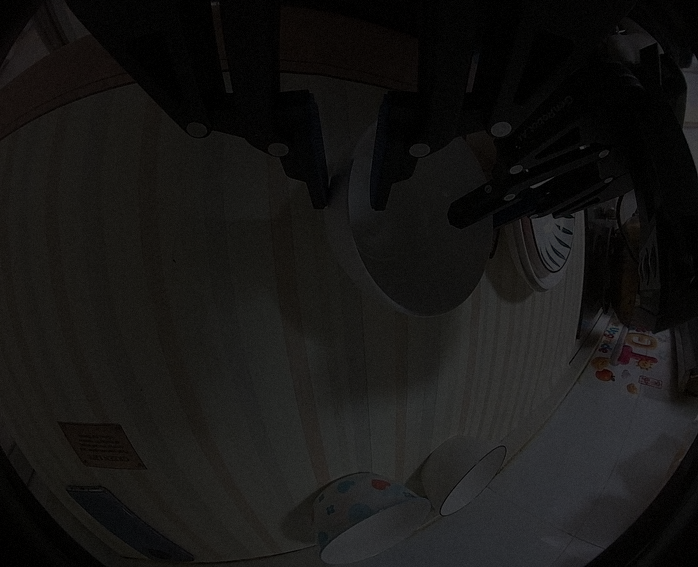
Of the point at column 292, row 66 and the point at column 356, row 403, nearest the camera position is the point at column 292, row 66.
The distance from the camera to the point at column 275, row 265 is 153 mm.
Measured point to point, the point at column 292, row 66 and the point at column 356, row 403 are 246 mm apart.
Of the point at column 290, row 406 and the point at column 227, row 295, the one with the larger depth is the point at column 290, row 406.
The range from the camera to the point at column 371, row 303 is 184 mm.
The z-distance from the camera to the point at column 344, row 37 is 156 mm.
